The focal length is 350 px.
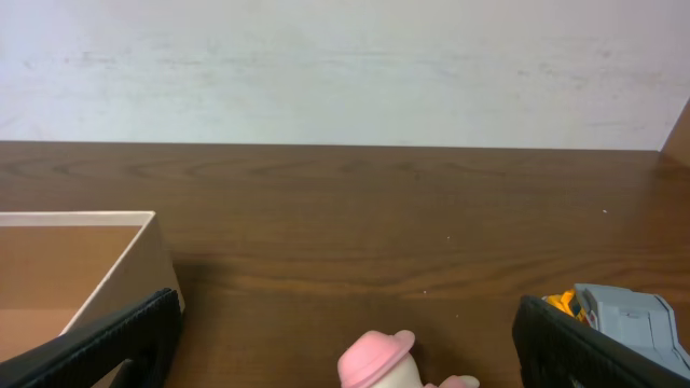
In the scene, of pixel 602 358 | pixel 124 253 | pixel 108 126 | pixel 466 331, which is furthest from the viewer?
pixel 108 126

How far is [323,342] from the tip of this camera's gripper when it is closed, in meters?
0.204

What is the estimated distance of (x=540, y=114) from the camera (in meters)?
0.569

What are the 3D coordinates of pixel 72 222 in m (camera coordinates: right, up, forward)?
(-0.198, -0.022, 0.255)

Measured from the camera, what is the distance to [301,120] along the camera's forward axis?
58.6 cm

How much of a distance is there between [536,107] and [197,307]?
1.852ft

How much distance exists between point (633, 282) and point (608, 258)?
0.036 metres

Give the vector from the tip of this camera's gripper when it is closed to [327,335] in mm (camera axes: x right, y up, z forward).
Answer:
(-12, -82, 191)

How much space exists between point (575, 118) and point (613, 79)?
0.074 metres

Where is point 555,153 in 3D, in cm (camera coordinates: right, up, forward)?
(36.8, 6.7, 59.7)

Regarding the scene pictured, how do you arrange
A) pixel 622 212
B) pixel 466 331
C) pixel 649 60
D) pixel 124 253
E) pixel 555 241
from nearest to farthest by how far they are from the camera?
pixel 124 253 < pixel 466 331 < pixel 555 241 < pixel 622 212 < pixel 649 60

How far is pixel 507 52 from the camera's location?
20.50 inches

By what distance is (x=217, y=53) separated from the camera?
534 millimetres

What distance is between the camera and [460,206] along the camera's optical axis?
45.2 centimetres

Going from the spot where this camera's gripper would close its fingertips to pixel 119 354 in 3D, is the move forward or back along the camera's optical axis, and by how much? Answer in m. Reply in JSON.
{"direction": "back", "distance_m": 0.022}

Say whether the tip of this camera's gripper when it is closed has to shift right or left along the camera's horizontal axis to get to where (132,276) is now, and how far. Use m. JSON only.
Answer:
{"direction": "left", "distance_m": 0.138}

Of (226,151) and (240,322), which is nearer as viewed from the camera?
(240,322)

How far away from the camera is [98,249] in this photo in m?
0.266

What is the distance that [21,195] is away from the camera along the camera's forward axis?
1.520ft

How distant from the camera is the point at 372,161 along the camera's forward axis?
0.561m

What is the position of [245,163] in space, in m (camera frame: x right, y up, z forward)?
(-0.152, 0.046, 0.552)

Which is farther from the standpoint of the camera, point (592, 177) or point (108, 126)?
point (108, 126)

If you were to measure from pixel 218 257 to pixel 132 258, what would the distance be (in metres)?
0.139

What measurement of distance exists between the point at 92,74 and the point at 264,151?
300 mm

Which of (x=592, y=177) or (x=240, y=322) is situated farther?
(x=592, y=177)

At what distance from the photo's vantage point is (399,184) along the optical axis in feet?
1.641

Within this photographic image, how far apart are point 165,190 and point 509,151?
54.8cm
